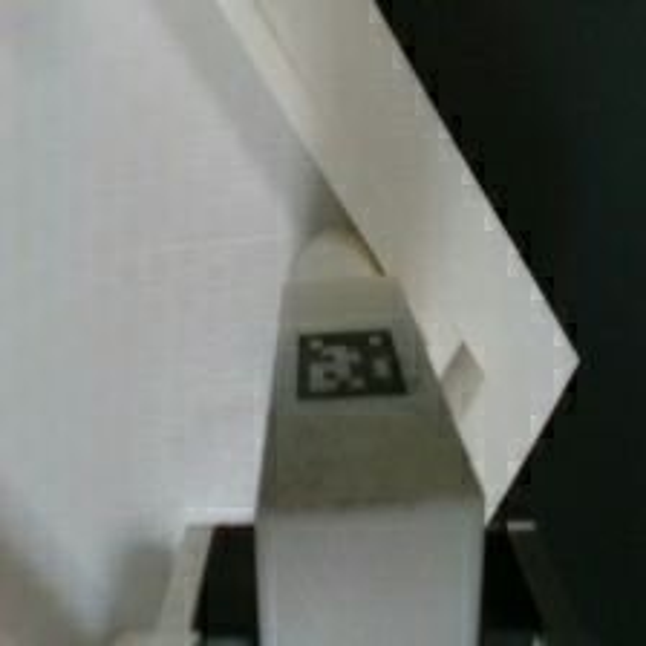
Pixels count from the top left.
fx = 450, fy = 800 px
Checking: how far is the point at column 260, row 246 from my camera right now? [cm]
Roughly 14.9 centimeters from the viewpoint.
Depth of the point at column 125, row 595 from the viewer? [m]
It's about 0.168 meters away.
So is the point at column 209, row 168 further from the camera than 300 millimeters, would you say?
No.
